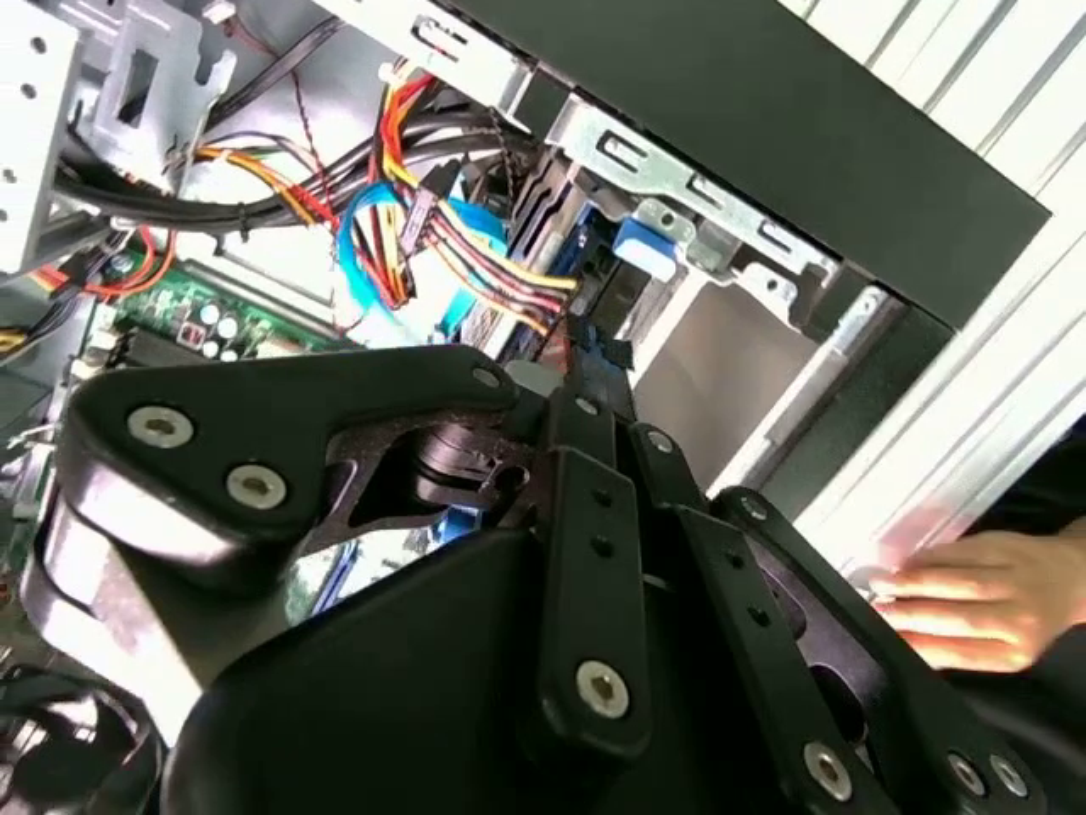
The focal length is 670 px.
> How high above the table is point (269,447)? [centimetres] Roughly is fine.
26
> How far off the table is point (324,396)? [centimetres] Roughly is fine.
25
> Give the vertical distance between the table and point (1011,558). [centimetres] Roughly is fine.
3
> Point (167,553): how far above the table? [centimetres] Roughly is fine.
28
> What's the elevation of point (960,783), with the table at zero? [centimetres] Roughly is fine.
29
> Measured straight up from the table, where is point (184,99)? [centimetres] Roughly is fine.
5
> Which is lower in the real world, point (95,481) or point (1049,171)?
point (1049,171)
